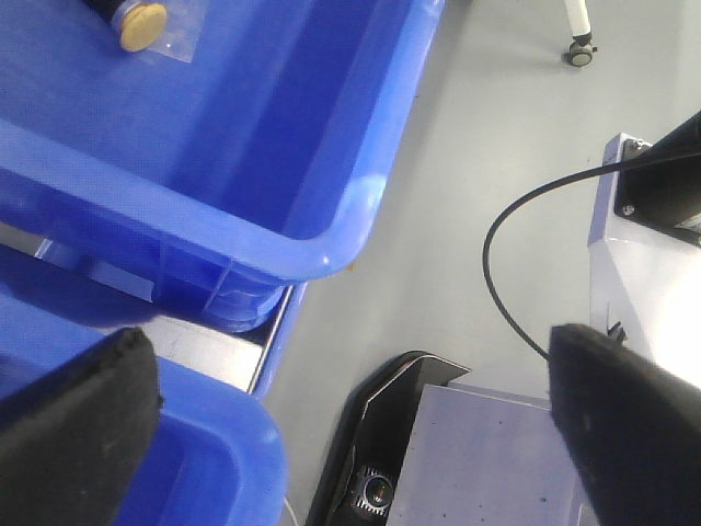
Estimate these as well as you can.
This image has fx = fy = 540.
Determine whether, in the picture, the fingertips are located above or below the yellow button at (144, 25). Below.
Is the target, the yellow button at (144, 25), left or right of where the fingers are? Left.
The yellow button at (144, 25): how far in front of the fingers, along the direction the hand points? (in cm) 27.9 cm.
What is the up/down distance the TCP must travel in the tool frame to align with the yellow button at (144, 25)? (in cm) 7.9 cm up.
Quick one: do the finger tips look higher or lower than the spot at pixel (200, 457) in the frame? Higher.
